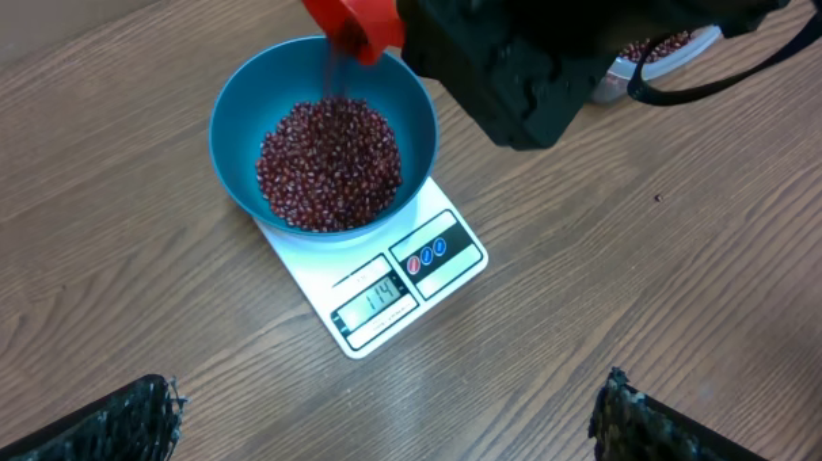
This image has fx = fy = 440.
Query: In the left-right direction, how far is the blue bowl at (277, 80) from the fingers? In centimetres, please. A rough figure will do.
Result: 9 cm left
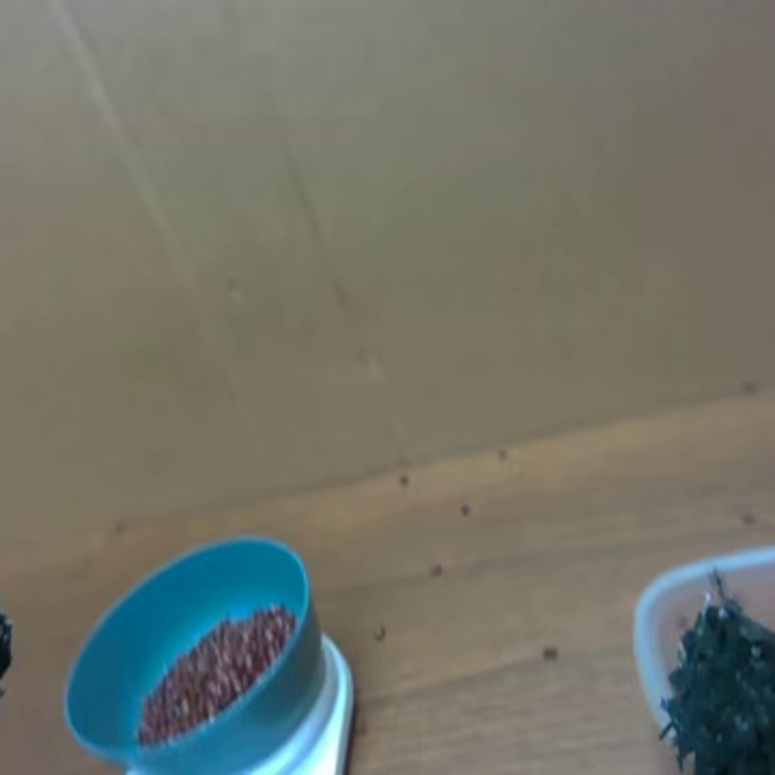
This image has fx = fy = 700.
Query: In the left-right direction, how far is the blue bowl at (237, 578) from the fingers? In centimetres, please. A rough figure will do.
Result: 8 cm left
